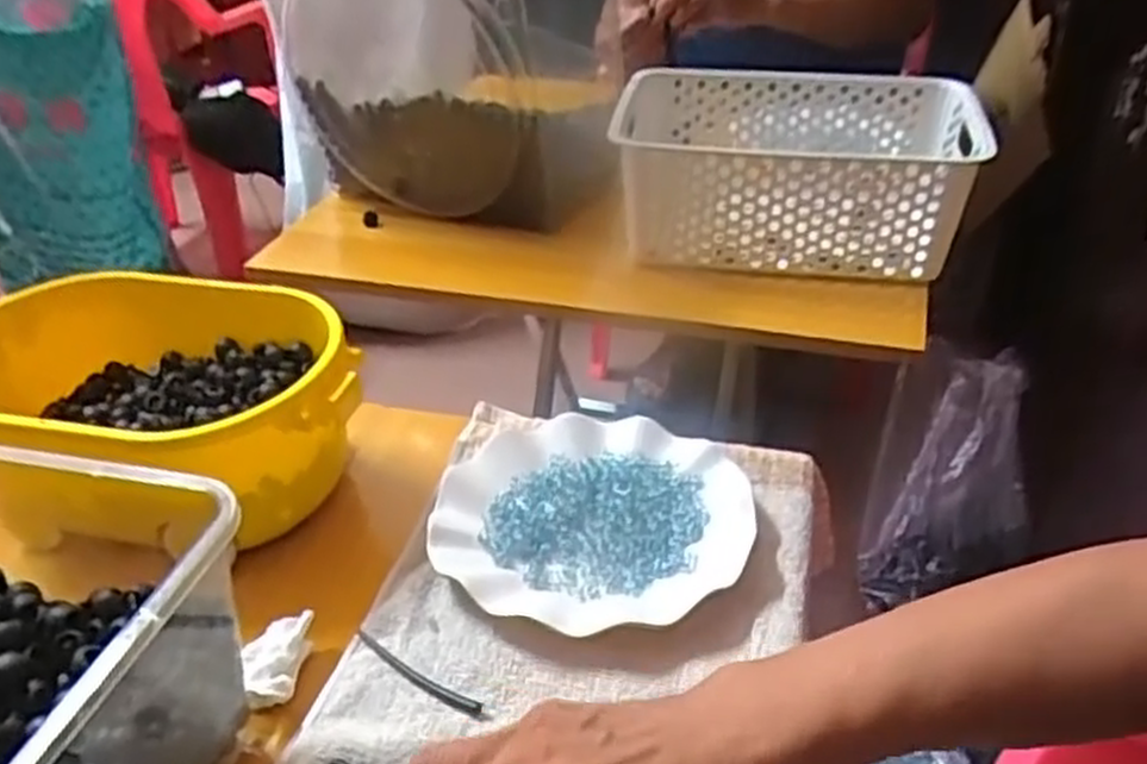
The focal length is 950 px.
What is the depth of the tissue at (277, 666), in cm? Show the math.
Edge pixels: (310, 610), (252, 709)
Actual size ≈ 5.9 cm
Size in the image = √((310 - 252)² + (709 - 610)²) = 115 px
Depth = focal length × actual size / size in the image = 950 × 5.9 / 115 = 48.7 cm
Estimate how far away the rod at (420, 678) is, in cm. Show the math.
Edge pixels: (357, 635), (488, 717)
Actual size ≈ 8.1 cm
Size in the image = √((488 - 357)² + (717 - 635)²) = 155 px
Depth = focal length × actual size / size in the image = 950 × 8.1 / 155 = 49.6 cm
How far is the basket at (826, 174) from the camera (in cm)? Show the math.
Edge pixels: (607, 135), (996, 150)
Actual size ≈ 35.7 cm
Size in the image = √((996 - 607)² + (150 - 135)²) = 389 px
Depth = focal length × actual size / size in the image = 950 × 35.7 / 389 = 87.2 cm
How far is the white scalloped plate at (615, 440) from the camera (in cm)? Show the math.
Edge pixels: (425, 528), (757, 528)
Actual size ≈ 20.0 cm
Size in the image = 757 - 425 = 332 px
Depth = focal length × actual size / size in the image = 950 × 20.0 / 332 = 57.2 cm
